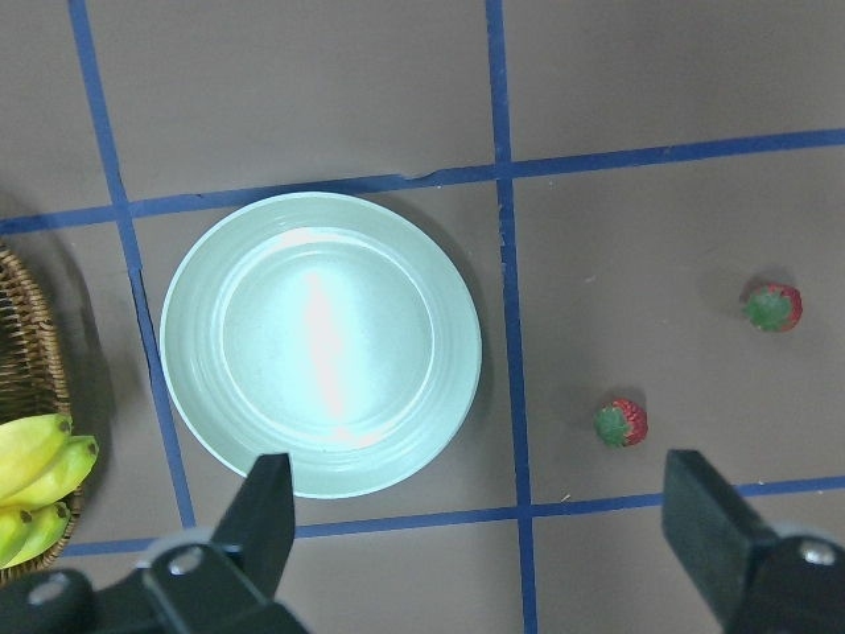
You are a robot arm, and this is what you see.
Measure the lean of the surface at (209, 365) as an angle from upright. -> 68°
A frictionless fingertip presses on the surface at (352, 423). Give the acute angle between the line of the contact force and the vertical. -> 5°
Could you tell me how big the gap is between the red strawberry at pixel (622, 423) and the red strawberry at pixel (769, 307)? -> 87 millimeters
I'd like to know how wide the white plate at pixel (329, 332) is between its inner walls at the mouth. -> 188 millimeters
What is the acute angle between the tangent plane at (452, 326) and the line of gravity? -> 66°
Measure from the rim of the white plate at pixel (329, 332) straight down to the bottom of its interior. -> 18 millimeters
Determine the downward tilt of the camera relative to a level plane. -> 75°
